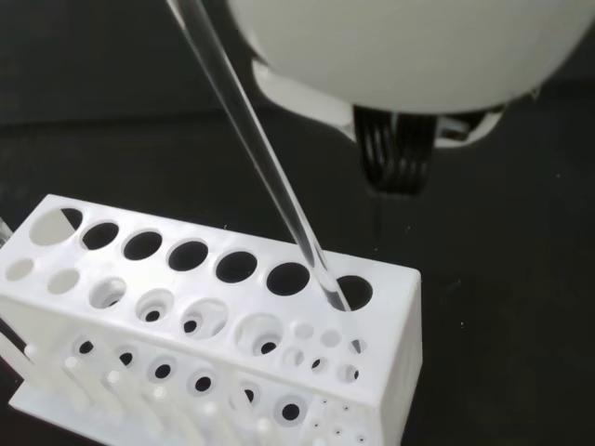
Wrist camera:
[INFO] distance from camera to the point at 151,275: 29.2cm
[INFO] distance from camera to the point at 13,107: 58.9cm
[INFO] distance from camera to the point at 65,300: 29.0cm
